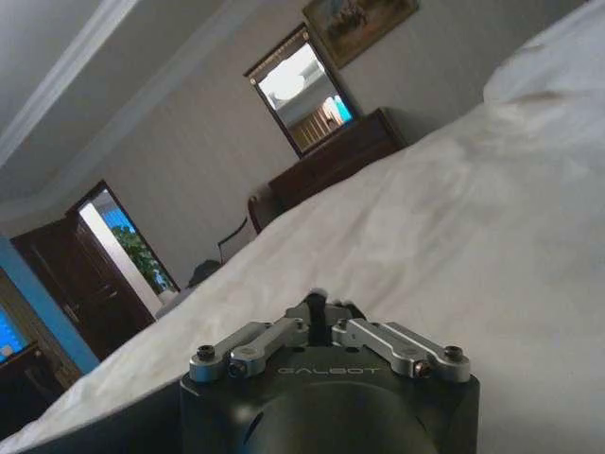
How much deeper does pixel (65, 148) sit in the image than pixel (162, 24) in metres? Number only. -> 0.94
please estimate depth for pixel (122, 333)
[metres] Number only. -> 4.78
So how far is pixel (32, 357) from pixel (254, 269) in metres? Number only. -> 3.11
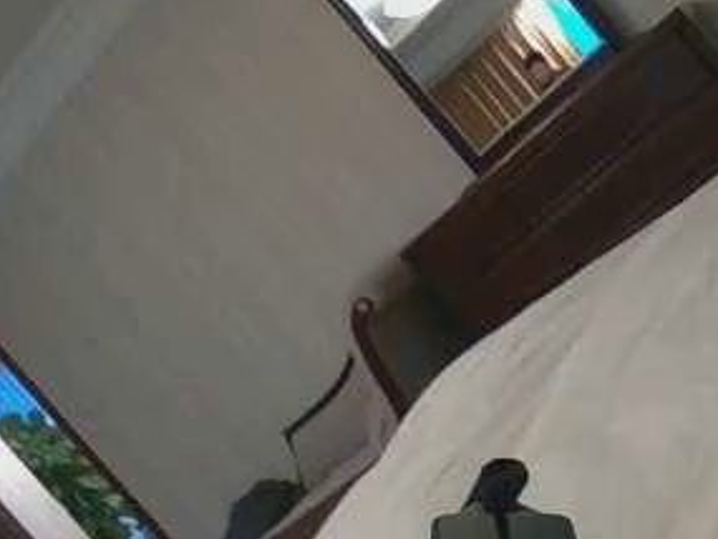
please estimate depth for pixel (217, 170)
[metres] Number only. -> 3.96
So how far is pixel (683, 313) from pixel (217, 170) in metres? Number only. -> 3.31
